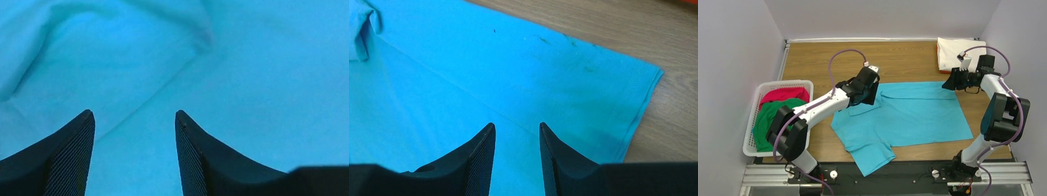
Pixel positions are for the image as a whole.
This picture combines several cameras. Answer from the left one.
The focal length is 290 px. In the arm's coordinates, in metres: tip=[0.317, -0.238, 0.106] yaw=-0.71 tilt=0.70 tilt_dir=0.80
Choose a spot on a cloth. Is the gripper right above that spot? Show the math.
Cloth: pixel (129, 26)
Going straight down, the gripper lands at: (132, 85)
Offset right in the image ≈ -0.002 m
Offset up in the image ≈ 0.047 m
Image right, in the arm's axes = (cos(yaw), sin(yaw)) = (cos(-0.71), sin(-0.71)) = (0.758, -0.652)
Image up, in the arm's axes = (-sin(yaw), cos(yaw)) = (0.652, 0.758)
Move = offset right · image right + offset up · image up = -0.002 · (0.758, -0.652) + 0.047 · (0.652, 0.758) = (0.029, 0.037) m
Goal = tip + move = (0.317, -0.238) + (0.029, 0.037) = (0.346, -0.201) m
Length of the move = √(0.029² + 0.037²) = 0.047 m
Lined up (within 0.02 m)? 0.047 ≥ 0.02, so no
